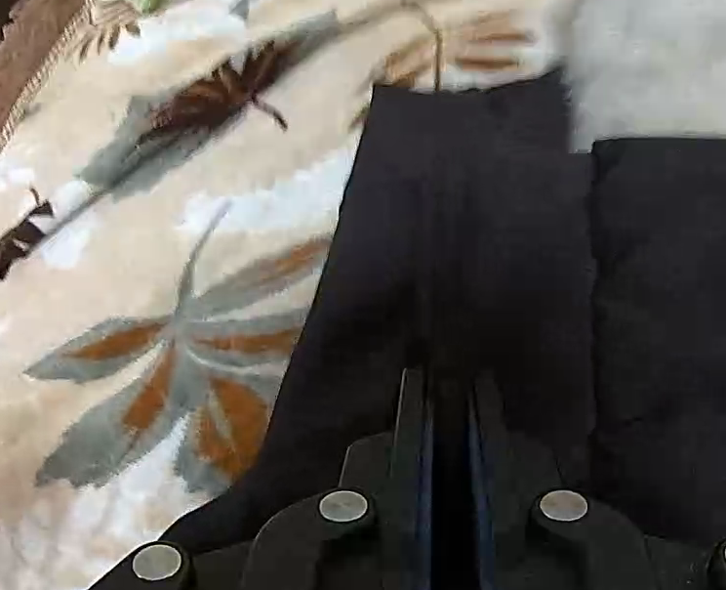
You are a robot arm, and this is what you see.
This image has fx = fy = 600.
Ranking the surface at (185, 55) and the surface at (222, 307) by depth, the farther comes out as the surface at (185, 55).
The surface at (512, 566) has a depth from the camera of 0.07 metres.
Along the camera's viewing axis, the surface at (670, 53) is 0.19 metres out.
